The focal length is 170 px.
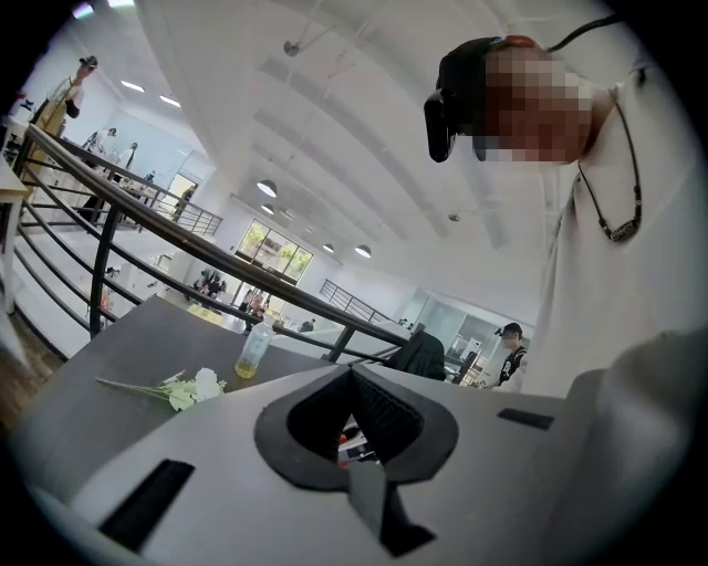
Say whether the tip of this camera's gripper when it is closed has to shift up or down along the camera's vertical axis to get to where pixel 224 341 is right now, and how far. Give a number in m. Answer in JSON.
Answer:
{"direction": "down", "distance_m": 0.168}

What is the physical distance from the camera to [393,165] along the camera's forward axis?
2.90m

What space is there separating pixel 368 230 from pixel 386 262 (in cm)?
139.8

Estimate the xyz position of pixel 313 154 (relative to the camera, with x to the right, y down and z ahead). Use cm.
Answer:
(-88.9, -315.5, 347.2)

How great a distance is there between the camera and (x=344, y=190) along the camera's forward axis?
439.5 cm

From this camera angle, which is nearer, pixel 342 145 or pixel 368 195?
pixel 342 145

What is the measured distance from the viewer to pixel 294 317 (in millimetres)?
6478

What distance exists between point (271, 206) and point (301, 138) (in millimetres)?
3112

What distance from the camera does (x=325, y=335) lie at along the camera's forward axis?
261.7 centimetres

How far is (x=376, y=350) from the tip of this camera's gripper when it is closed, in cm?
310.1

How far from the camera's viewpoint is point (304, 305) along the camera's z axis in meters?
0.84

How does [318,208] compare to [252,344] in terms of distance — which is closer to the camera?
[252,344]

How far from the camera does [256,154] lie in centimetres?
386.0

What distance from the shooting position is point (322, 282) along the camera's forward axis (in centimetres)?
723.6

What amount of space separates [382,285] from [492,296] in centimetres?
330.4

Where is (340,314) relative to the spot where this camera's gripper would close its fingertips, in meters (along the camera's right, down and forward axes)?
(-0.065, 0.136, 0.857)

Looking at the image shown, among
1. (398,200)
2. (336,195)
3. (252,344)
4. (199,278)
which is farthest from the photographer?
(199,278)

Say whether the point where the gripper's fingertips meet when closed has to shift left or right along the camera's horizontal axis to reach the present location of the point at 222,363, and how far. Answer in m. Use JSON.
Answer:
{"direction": "left", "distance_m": 0.410}

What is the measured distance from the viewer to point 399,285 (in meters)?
5.08

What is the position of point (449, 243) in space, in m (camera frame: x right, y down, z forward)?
(2.741, -1.065, 4.143)

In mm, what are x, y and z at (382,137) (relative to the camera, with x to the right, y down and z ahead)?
(582, -2614, 2431)

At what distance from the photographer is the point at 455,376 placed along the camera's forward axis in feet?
8.24

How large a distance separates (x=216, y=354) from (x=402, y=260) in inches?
212.83

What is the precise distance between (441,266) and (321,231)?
496.1 centimetres

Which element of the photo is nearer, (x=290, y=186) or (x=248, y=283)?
(x=248, y=283)

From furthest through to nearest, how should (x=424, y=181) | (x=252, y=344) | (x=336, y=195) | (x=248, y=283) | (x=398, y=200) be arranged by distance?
(x=336, y=195) > (x=398, y=200) > (x=424, y=181) > (x=248, y=283) > (x=252, y=344)

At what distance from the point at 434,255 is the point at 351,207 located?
2.96 m
